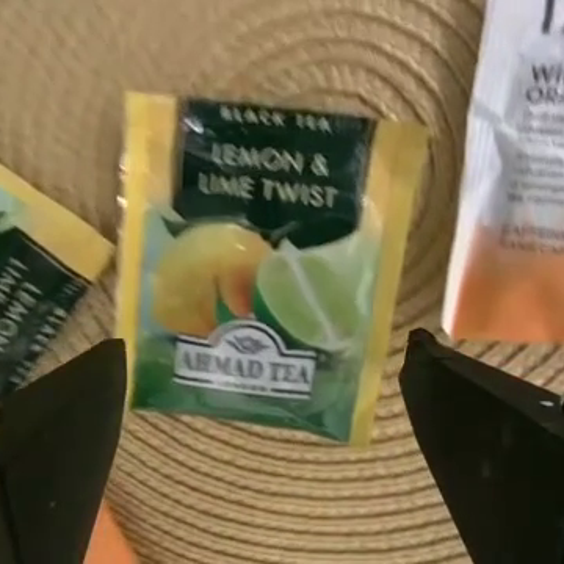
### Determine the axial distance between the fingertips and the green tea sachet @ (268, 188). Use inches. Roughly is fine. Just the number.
1

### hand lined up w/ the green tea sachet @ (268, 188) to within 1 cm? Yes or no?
no

